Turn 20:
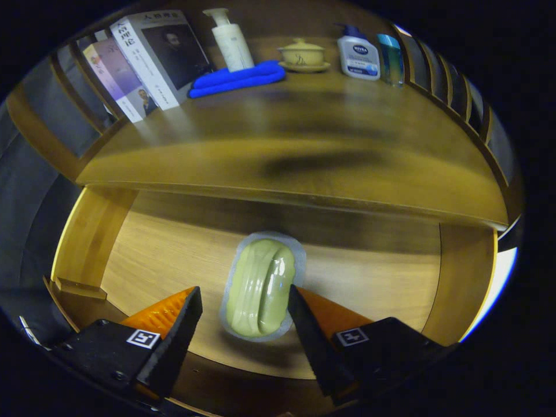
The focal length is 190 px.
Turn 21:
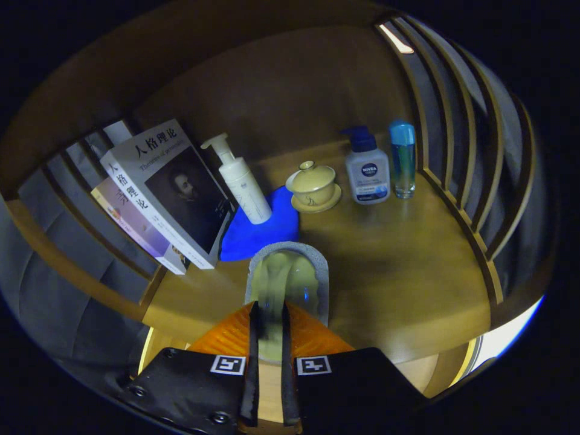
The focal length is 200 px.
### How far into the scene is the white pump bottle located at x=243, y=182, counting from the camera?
28.2 centimetres or so.

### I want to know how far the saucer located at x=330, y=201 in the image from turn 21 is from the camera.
The camera is 31.0 centimetres from the saucer located at x=330, y=201 in the image from turn 21.

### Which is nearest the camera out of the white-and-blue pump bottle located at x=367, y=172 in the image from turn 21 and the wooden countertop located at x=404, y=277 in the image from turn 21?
That would be the wooden countertop.

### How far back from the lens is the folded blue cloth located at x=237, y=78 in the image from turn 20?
Approximately 18.9 centimetres.

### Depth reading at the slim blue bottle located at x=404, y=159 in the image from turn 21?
It's roughly 23.5 centimetres from the lens.

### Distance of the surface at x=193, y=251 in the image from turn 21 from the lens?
Maybe 27.0 centimetres.

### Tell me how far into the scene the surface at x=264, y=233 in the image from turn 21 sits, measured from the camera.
Somewhere near 29.6 centimetres.

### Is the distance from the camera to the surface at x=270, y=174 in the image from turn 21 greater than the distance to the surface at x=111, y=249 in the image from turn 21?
Yes

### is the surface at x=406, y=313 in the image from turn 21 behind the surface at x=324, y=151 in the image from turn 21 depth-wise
No

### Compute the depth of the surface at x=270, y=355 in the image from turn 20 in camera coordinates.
Maybe 14.3 centimetres.

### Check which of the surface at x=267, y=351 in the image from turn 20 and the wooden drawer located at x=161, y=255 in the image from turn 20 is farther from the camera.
The wooden drawer located at x=161, y=255 in the image from turn 20.

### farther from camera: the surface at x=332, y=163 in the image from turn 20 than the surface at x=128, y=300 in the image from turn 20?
No

